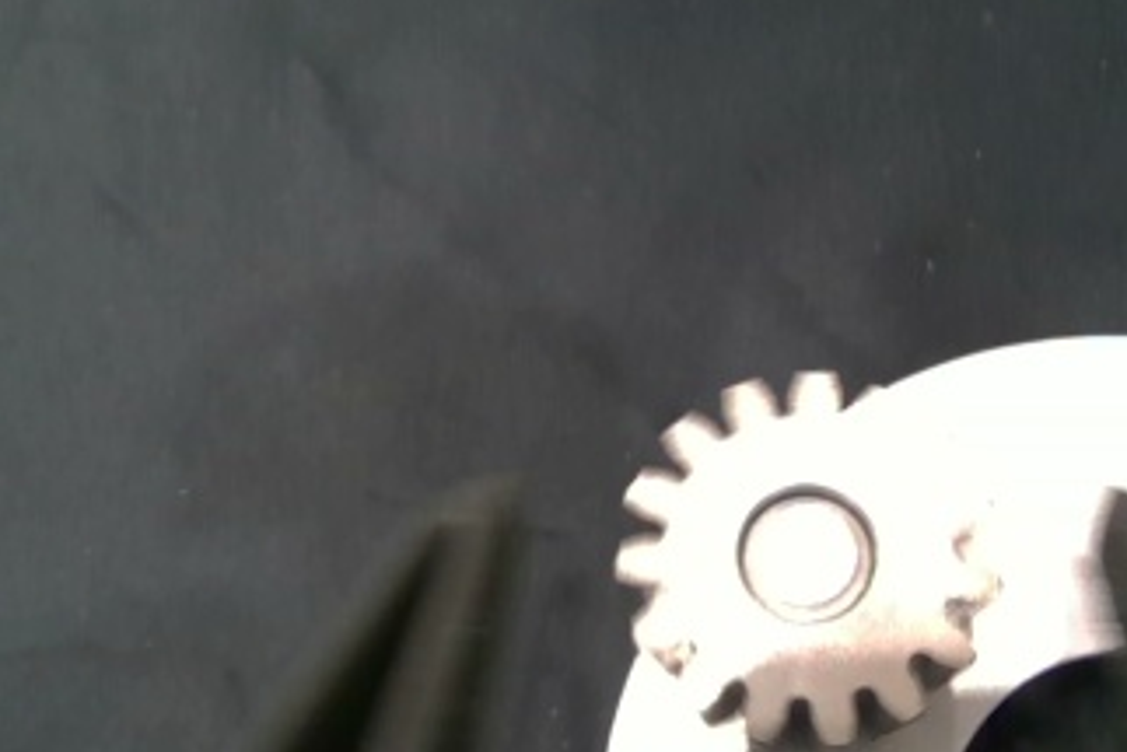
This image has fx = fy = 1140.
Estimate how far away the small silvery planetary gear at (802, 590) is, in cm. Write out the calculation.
Real size ≈ 3.7 cm
Edge pixels: (692, 417), (887, 723)
Size in the image = √((887 − 692)² + (723 − 417)²) = 363 px
Depth = focal length × real size ÷ size in the image = 1140 × 3.7 ÷ 363 = 11.6 cm
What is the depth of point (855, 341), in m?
0.171
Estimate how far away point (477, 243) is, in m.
0.177
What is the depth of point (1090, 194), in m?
0.175
